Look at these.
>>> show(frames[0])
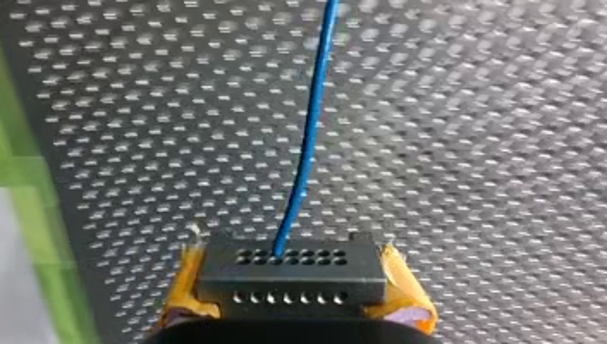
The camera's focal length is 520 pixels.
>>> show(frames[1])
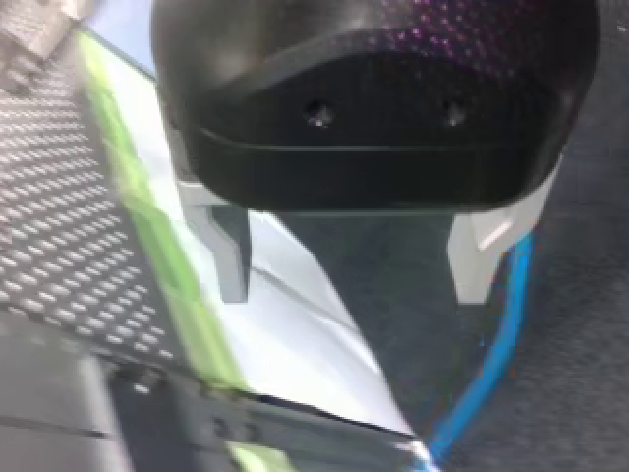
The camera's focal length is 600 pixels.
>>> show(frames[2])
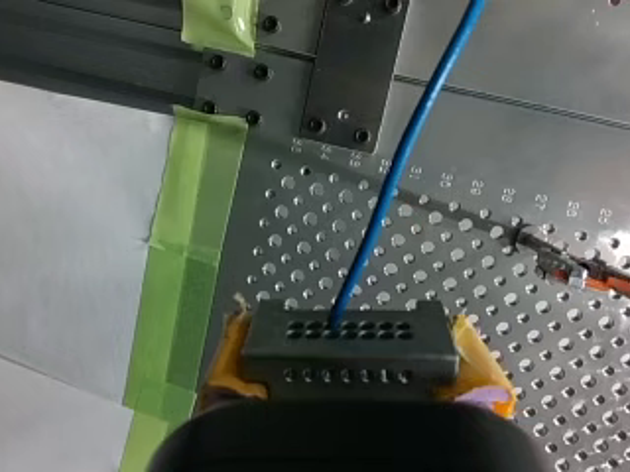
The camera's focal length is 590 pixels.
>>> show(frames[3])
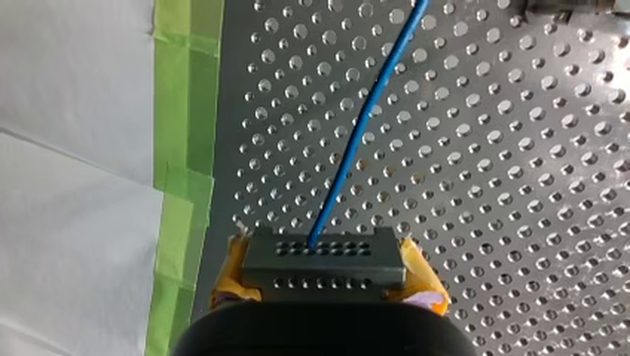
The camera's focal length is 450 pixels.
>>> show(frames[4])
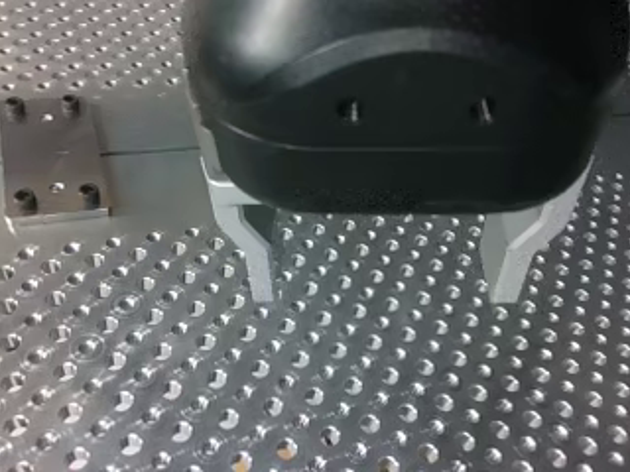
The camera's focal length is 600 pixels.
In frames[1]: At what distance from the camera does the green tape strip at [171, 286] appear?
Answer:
It's roughly 462 mm from the lens.
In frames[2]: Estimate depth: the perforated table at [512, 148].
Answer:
The camera is 369 mm from the perforated table at [512, 148].
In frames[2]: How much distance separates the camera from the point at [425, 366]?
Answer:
Estimated at 111 mm.
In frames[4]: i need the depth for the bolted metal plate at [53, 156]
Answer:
342 mm from the camera.
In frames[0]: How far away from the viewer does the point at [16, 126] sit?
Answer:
I'd estimate 412 mm.
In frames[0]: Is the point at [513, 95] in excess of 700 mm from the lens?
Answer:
no
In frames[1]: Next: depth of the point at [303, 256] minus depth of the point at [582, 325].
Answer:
Estimated 266 mm.
